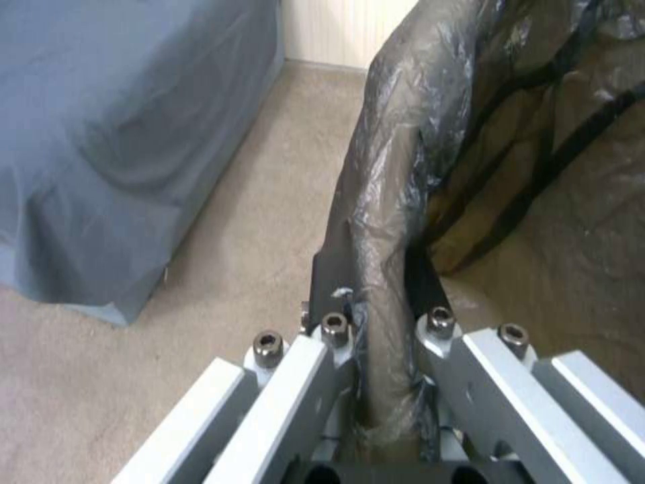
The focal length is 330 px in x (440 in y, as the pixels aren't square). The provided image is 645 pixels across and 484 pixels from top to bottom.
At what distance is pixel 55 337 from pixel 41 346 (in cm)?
2.3

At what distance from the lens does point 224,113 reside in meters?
0.666

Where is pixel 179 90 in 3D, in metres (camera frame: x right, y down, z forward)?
(-0.230, -0.187, 0.523)

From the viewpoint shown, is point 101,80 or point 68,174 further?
point 101,80

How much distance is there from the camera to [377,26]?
0.927 meters

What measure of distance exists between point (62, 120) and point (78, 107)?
0.023m

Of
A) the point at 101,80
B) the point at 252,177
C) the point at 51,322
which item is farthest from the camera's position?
the point at 252,177

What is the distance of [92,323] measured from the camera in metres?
0.594

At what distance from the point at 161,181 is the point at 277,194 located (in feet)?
0.917

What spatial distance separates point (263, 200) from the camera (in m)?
0.738

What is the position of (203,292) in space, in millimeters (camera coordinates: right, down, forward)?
(-226, 65, 620)

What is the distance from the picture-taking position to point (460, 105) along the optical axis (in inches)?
5.20

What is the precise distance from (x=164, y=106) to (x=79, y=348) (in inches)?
13.99

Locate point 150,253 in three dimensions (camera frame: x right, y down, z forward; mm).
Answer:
(-250, 8, 472)

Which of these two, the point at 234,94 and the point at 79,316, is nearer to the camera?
the point at 79,316

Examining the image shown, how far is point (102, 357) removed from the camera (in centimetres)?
55.8

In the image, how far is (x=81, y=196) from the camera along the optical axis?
38.8 centimetres

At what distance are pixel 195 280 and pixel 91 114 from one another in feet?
0.953

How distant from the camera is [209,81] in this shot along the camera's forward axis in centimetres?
59.8

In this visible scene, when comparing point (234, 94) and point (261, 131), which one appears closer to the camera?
point (234, 94)

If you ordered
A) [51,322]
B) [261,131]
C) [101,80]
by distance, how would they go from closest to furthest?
[101,80]
[51,322]
[261,131]

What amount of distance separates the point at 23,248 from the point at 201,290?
0.922ft

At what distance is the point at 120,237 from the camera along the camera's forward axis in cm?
43.6
